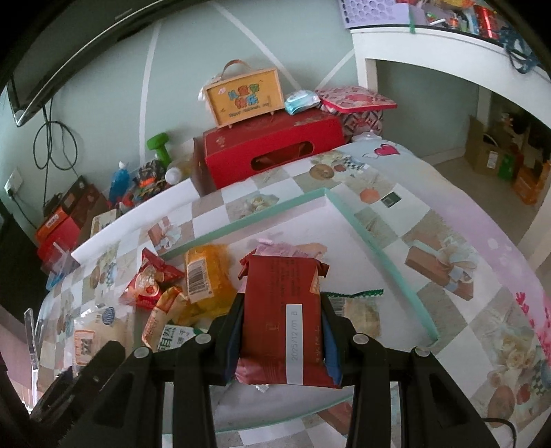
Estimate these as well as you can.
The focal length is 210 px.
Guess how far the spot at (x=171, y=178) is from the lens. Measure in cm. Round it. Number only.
43

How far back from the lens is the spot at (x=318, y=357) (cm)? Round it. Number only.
8

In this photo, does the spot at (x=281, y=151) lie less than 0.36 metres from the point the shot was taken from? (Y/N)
N

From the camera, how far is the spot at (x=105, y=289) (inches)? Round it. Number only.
11

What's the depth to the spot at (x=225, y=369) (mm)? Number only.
64

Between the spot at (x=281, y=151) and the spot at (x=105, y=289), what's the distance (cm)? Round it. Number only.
47

